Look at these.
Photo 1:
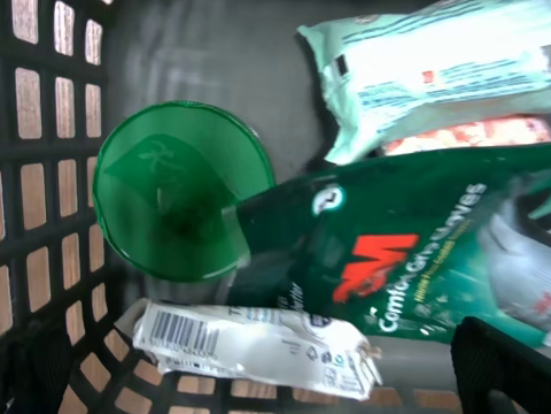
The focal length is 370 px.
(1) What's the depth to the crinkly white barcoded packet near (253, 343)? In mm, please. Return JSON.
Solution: {"answer_mm": 166}
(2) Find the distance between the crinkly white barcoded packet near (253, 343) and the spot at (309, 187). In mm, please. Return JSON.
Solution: {"answer_mm": 78}
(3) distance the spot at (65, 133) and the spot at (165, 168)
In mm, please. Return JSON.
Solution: {"answer_mm": 66}
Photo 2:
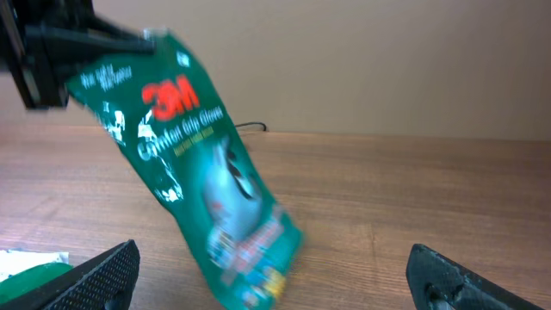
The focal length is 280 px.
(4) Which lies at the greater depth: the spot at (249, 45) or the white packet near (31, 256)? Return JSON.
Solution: {"answer": "spot at (249, 45)"}
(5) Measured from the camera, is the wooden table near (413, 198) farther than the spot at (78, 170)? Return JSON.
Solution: {"answer": false}
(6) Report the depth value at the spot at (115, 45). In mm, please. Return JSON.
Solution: {"answer_mm": 205}
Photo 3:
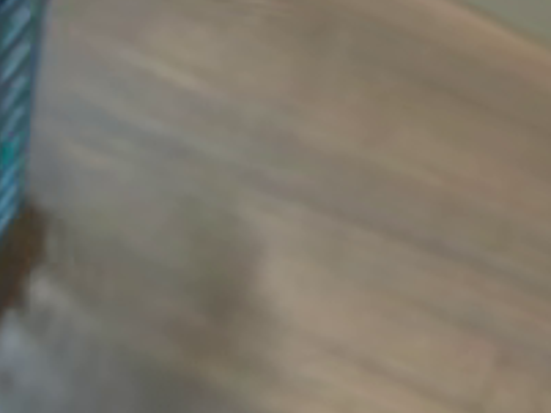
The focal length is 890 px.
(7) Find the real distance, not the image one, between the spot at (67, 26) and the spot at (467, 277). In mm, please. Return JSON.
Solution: {"answer_mm": 326}
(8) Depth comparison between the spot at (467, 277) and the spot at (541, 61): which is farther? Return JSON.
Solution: {"answer": "spot at (541, 61)"}
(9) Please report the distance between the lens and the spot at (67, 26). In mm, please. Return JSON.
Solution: {"answer_mm": 652}
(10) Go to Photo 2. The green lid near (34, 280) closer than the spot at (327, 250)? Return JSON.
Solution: {"answer": true}
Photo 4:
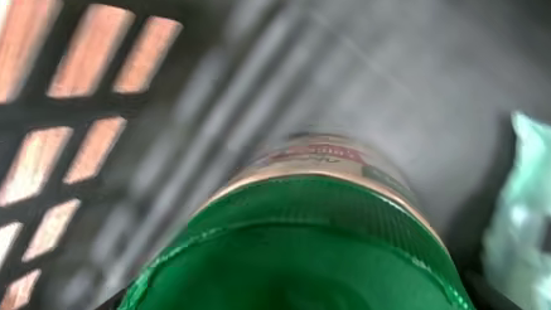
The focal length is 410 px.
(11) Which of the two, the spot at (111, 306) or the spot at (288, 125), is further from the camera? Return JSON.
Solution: {"answer": "spot at (288, 125)"}
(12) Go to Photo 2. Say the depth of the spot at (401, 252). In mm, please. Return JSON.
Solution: {"answer_mm": 315}
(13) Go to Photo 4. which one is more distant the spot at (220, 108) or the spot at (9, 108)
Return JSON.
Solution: {"answer": "spot at (220, 108)"}
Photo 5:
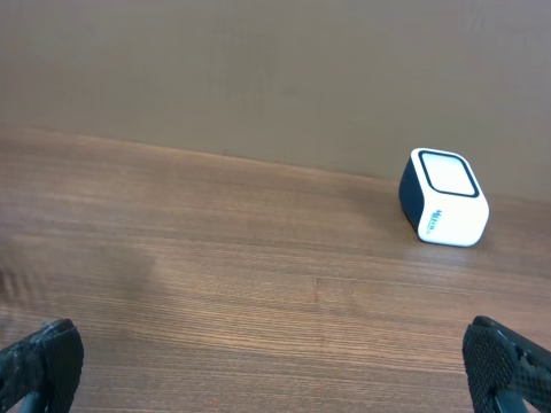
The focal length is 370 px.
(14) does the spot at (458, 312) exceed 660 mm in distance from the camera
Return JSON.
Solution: {"answer": false}
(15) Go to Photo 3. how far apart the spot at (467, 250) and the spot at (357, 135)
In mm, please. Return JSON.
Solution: {"answer_mm": 115}
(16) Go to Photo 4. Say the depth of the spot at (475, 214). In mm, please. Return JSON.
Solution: {"answer_mm": 132}
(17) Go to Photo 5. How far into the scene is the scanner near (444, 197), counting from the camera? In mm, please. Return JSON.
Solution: {"answer_mm": 464}
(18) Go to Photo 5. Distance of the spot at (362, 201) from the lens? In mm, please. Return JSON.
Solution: {"answer_mm": 556}
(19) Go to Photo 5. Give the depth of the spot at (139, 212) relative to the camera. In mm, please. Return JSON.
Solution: {"answer_mm": 441}
